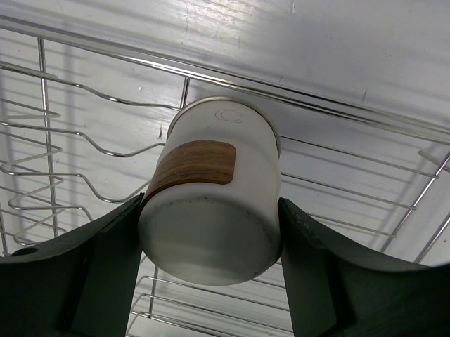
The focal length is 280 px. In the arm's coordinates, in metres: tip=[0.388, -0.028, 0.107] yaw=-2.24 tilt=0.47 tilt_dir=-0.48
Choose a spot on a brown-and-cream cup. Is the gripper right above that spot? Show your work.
Brown-and-cream cup: at (211, 203)
Going straight down, the gripper lands at: (213, 202)
Gap right in the image ≈ 0.006 m
Gap up in the image ≈ 0.024 m
Image right, in the arm's axes = (cos(yaw), sin(yaw)) = (cos(-2.24), sin(-2.24)) = (-0.620, -0.784)
Image up, in the arm's axes = (-sin(yaw), cos(yaw)) = (0.784, -0.620)
Move = gap right × image right + gap up × image up = 0.006 × (-0.620, -0.784) + 0.024 × (0.784, -0.620) = (0.015, -0.020) m
Target = tip + move = (0.388, -0.028) + (0.015, -0.020) = (0.403, -0.048) m
Length of the move = √(0.015² + (-0.020)²) = 0.025 m
Lined up (within 0.02 m)? 0.025 ≥ 0.02, so no
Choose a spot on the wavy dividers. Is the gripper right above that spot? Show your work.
Wavy dividers: at (85, 137)
Going straight down, the gripper lands at: (213, 202)
Gap right in the image ≈ -0.131 m
Gap up in the image ≈ 0.002 m
Image right, in the arm's axes = (cos(yaw), sin(yaw)) = (cos(-2.24), sin(-2.24)) = (-0.620, -0.784)
Image up, in the arm's axes = (-sin(yaw), cos(yaw)) = (0.784, -0.620)
Move = gap right × image right + gap up × image up = -0.131 × (-0.620, -0.784) + 0.002 × (0.784, -0.620) = (0.083, 0.101) m
Target = tip + move = (0.388, -0.028) + (0.083, 0.101) = (0.471, 0.073) m
Length of the move = √(0.083² + 0.101²) = 0.131 m
Lined up (within 0.02 m)? 0.131 ≥ 0.02, so no
